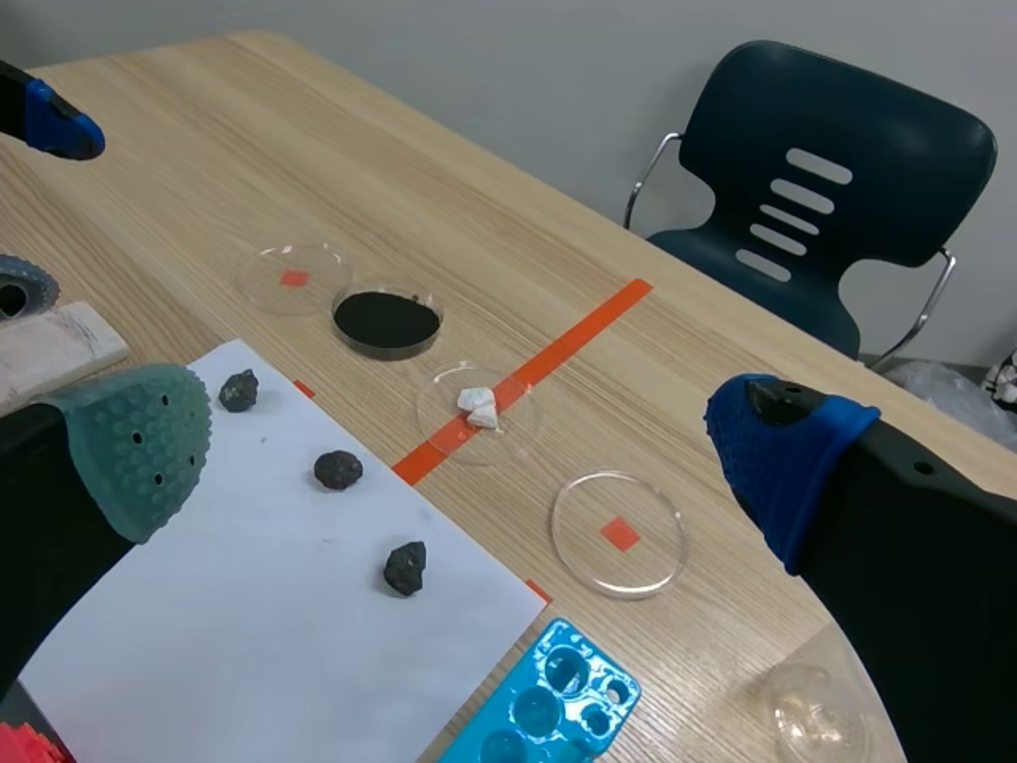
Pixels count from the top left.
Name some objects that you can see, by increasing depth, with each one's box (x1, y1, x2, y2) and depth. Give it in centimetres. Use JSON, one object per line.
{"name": "clear petri dish", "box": [766, 663, 871, 763], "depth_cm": 30.4}
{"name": "white paper sheet", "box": [22, 342, 543, 763], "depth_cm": 34.4}
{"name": "black rock", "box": [383, 540, 426, 596], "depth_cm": 35.0}
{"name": "black rock", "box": [313, 450, 364, 490], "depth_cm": 38.5}
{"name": "clear petri dish", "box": [551, 469, 686, 599], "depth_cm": 40.8}
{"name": "red plastic object", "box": [601, 517, 640, 552], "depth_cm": 40.8}
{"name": "black rock", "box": [218, 369, 259, 412], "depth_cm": 41.1}
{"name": "white rectangular block", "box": [0, 302, 129, 416], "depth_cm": 41.3}
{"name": "white stone", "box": [467, 402, 497, 429], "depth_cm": 44.1}
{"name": "white stone", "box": [458, 388, 496, 412], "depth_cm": 44.7}
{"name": "clear petri dish", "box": [416, 361, 540, 466], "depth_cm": 46.1}
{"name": "petri dish with black powder", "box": [332, 280, 443, 361], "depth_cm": 49.9}
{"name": "clear petri dish", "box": [238, 243, 353, 315], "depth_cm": 51.7}
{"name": "red plastic object", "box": [280, 270, 308, 288], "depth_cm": 51.9}
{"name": "dark green chair", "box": [625, 41, 996, 366], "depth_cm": 103.0}
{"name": "clear plastic bag", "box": [885, 361, 1017, 451], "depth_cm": 154.5}

